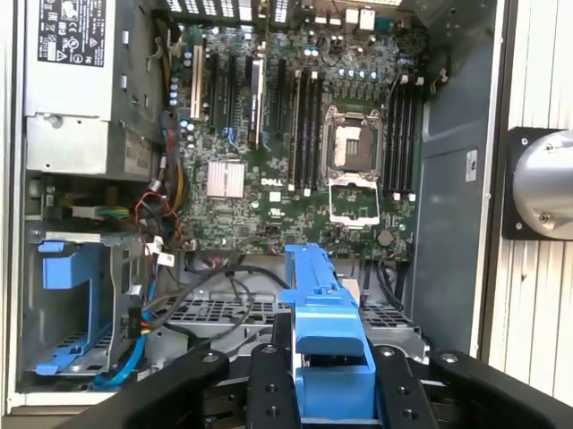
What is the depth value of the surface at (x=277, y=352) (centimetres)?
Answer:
11.1
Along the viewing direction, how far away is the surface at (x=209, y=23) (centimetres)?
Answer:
43.7
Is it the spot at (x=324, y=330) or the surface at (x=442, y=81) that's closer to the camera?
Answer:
spot at (x=324, y=330)
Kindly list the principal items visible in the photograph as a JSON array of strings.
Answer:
["computer case", "circuit board", "processor socket", "memory slots", "metal box with a label", "cables", "blue plastic bracket", "robotic gripper", "rounded metallic object"]
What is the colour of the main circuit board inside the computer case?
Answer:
The main circuit board is green.
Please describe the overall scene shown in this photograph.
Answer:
The photograph looks down into an open computer case containing a circuit board, a metal box with a printed label, and a number of cables. A robotic gripper with dark arms and blue fingers extends into view from the bottom edge. A rounded metallic object on a dark mount is visible outside the case at the right.
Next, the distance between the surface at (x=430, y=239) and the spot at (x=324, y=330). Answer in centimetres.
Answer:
37.0
